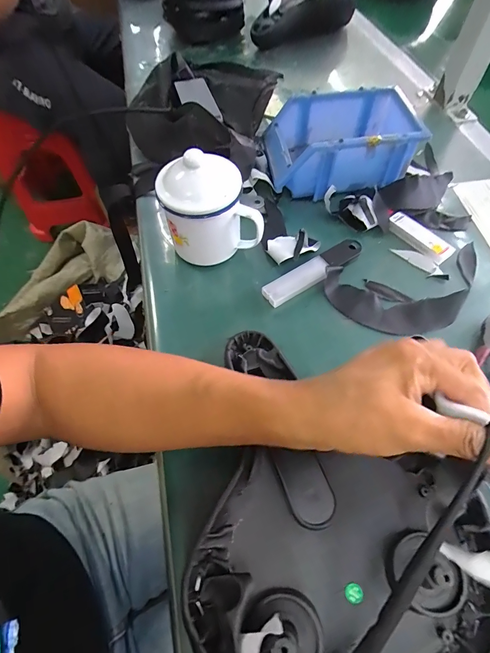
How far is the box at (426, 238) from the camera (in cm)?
39.7
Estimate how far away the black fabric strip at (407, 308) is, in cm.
35.9
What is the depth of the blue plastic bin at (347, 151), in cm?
44.3
